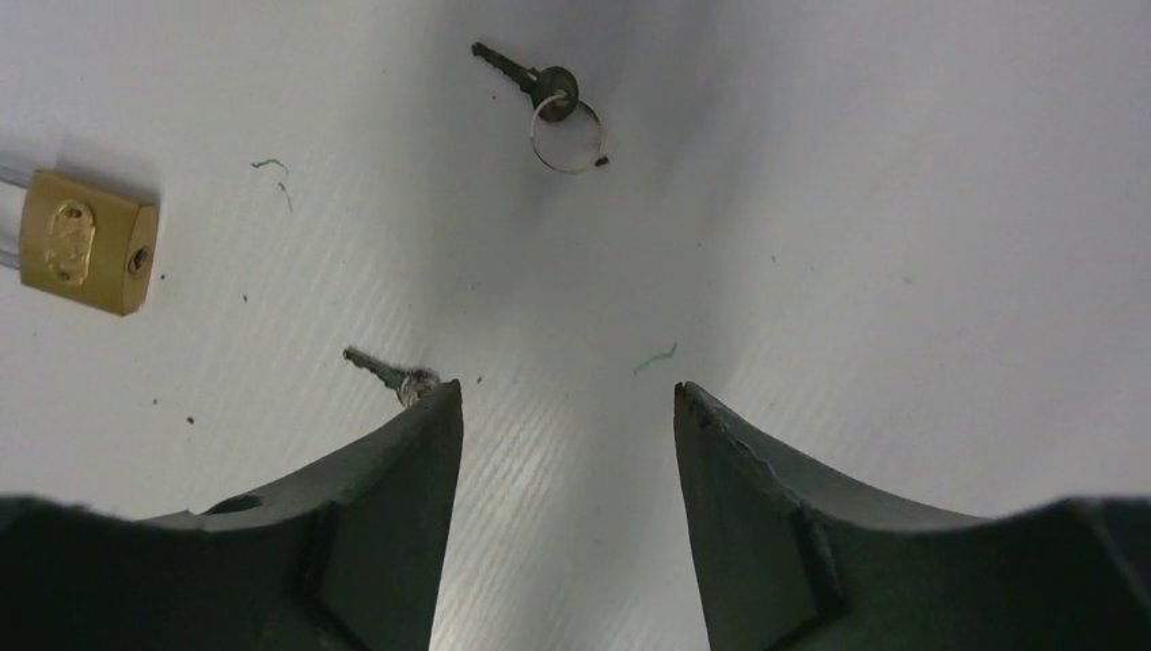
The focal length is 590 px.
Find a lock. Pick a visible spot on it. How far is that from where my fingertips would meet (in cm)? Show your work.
Where the fingertips would meet: at (566, 393), depth ≈ 15.0 cm
Lock: at (86, 224), depth ≈ 17.2 cm
Forward = object depth - fingertip depth = 17.2 - 15.0 = 2.2 cm
Right of the fingertips ≈ -14.3 cm
Down from the fingertips ≈ -4.7 cm
Straight-line distance = sqrt(forward^2 + right^2 + down^2) = sqrt(2.2^2 + (-14.3)^2 + (-4.7)^2) = 15.2 cm
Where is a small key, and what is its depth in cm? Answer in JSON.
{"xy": [544, 82], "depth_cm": 17.1}
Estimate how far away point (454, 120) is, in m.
0.175
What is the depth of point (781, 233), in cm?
18.5
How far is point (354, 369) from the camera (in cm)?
19.7
